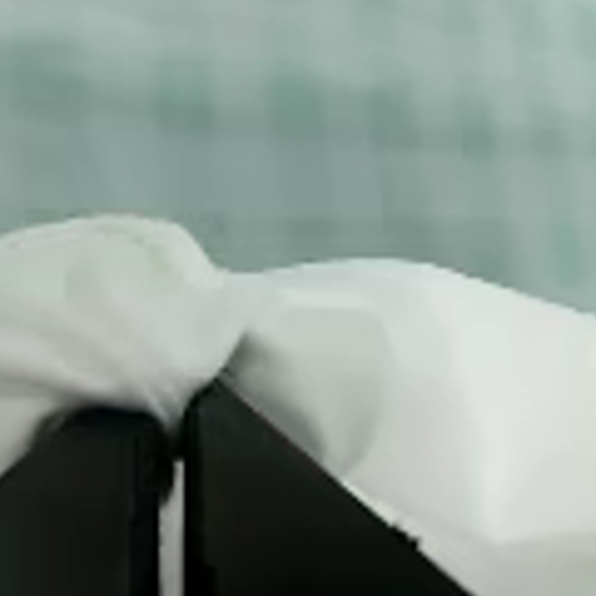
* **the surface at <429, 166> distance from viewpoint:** 69.2cm
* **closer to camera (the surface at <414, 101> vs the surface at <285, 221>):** The surface at <285, 221>
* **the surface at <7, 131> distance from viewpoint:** 49.6cm
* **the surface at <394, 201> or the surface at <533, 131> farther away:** The surface at <533, 131>
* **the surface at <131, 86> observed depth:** 54.9cm
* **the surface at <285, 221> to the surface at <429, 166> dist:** 12.6cm
